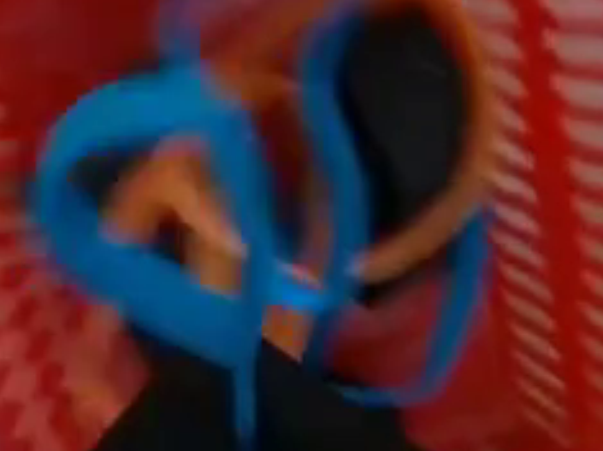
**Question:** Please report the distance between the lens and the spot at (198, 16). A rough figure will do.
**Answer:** 6 inches

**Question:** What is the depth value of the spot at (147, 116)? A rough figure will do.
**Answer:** 5 inches

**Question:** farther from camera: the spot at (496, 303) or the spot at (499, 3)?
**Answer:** the spot at (496, 303)

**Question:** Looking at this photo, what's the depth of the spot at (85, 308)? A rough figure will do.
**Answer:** 6 inches

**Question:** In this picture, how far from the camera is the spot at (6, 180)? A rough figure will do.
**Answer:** 6 inches

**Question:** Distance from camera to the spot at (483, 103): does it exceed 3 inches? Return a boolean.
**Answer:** true

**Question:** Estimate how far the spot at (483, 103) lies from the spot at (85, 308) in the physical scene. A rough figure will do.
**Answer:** 3 inches

